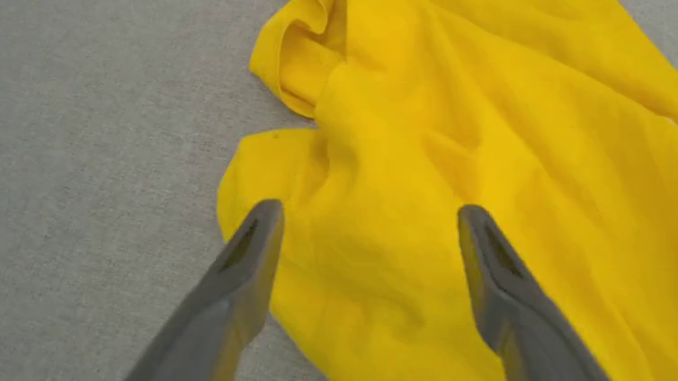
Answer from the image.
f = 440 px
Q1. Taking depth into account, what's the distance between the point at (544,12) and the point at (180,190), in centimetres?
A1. 21.7 cm

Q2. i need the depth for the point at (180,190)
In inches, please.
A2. 8.6 in

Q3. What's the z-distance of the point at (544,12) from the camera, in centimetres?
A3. 24.0 cm

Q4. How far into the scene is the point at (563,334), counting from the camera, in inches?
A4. 2.7 in

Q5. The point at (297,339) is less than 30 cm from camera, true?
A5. yep

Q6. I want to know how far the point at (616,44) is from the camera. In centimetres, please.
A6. 22.6 cm

